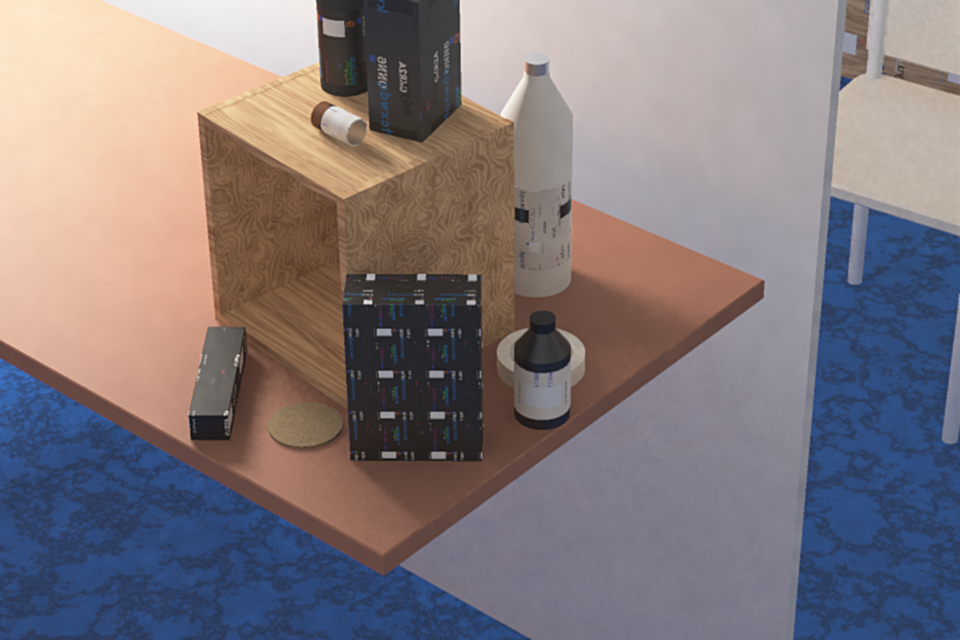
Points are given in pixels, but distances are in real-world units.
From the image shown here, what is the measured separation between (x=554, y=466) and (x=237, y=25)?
0.834 metres

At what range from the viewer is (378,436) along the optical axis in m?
2.631

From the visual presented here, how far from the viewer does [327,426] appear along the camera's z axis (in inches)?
106.28

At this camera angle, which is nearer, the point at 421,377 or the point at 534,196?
the point at 421,377

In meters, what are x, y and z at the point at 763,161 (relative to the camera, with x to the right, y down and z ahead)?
(0.364, -0.204, 3.011)

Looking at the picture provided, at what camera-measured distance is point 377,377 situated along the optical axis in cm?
258.6

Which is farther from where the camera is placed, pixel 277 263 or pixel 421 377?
pixel 277 263

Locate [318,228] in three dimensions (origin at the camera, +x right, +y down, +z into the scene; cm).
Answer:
(-20.2, -11.4, 293.3)

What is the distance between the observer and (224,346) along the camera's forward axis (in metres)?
2.780

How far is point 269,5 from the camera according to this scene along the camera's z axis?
3538 mm

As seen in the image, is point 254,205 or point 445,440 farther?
point 254,205

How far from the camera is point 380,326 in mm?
2548

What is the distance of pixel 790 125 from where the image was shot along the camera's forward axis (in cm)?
295.5

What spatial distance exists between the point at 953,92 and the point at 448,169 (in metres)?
2.823

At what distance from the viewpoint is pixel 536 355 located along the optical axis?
264.5 cm

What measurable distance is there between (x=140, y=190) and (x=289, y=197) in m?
0.358

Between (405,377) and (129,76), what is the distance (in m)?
1.034
